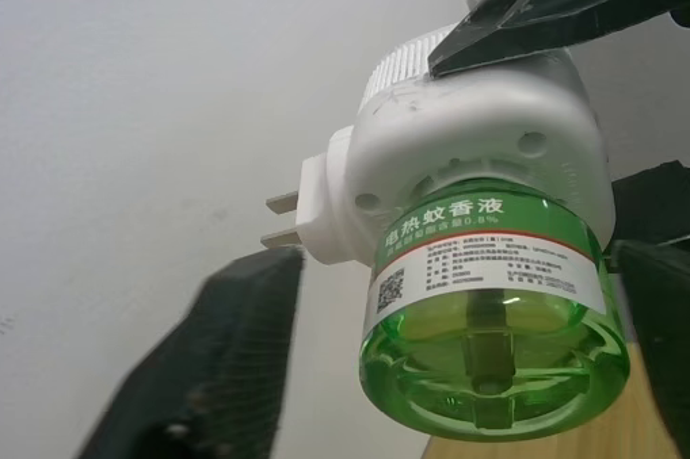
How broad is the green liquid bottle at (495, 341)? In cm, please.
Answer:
Around 3.9 cm
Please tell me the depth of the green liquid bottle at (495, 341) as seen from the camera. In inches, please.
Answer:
Around 3.2 in
